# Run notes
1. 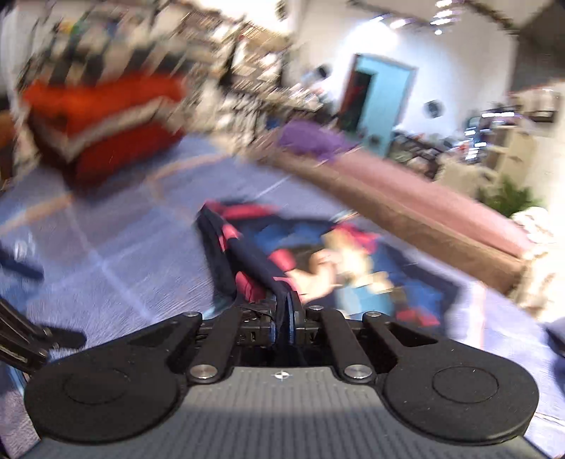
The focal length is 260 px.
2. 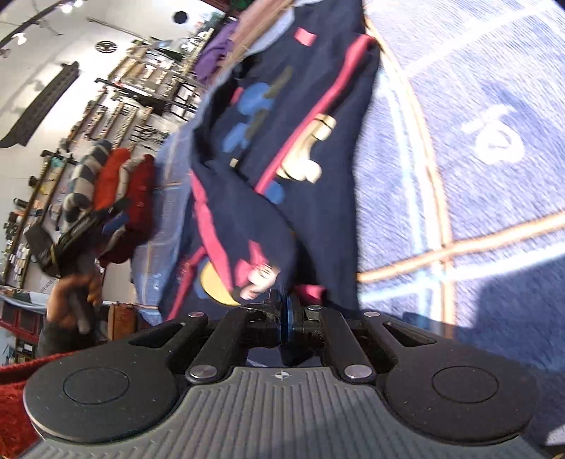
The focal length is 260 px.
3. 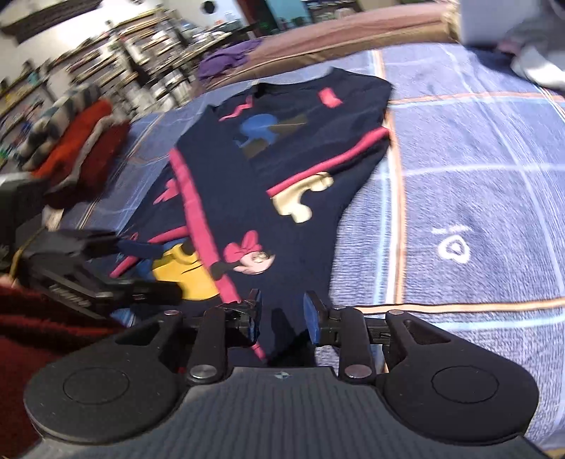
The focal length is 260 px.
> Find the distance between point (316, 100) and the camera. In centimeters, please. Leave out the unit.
41.0
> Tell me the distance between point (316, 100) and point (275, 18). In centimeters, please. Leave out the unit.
491.6
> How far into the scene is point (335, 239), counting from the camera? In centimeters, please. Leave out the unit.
23.3
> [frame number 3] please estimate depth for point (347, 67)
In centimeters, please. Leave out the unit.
46.0
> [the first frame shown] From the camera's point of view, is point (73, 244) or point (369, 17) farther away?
point (369, 17)
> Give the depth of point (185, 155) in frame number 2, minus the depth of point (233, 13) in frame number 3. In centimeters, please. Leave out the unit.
-280.6
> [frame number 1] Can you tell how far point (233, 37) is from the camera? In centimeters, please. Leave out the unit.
295.1
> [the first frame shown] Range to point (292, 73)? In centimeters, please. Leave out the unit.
423.9
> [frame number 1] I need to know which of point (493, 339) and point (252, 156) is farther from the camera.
point (252, 156)
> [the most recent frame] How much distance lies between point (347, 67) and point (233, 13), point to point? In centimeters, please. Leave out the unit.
482.3
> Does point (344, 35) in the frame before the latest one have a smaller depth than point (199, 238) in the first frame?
yes
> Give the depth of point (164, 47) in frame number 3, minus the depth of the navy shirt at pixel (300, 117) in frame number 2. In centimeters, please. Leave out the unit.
297.9
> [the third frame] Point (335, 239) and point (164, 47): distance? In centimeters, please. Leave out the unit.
479.4
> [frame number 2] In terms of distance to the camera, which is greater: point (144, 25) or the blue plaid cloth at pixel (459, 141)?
point (144, 25)
